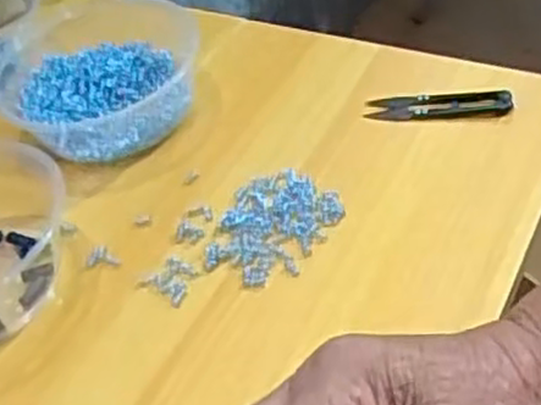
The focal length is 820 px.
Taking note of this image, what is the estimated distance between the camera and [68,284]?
1.758 ft

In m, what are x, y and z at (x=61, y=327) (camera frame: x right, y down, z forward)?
(-0.115, 0.069, 0.520)

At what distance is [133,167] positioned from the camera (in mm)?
597

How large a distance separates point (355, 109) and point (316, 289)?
0.506 ft

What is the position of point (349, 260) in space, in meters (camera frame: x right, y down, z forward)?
(0.050, 0.034, 0.504)

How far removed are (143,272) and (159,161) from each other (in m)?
0.099

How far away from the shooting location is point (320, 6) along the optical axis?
1.386 meters

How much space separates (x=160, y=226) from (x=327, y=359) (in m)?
0.275

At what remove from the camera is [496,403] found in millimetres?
281

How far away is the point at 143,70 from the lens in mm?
645

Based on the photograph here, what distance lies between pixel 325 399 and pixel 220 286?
0.776 ft

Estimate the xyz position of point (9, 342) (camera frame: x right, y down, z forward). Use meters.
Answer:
(-0.143, 0.077, 0.520)

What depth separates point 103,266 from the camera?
53.9 cm

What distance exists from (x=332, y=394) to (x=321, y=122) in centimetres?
33.8

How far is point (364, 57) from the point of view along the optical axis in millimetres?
618

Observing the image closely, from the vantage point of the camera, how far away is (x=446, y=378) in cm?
28.2

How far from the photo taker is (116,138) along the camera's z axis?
60.6cm
